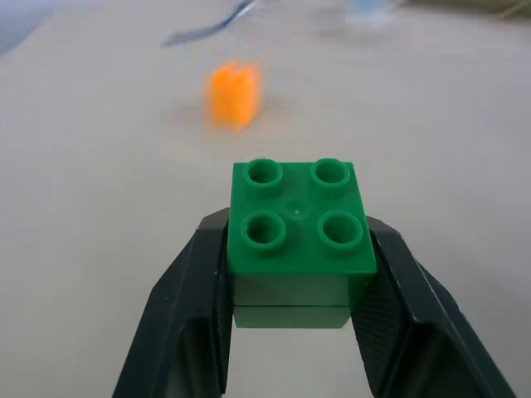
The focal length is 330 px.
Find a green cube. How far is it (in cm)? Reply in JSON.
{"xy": [299, 246], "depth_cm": 7.1}
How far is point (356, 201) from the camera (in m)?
0.08
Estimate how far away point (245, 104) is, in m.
0.26
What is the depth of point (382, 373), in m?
0.07
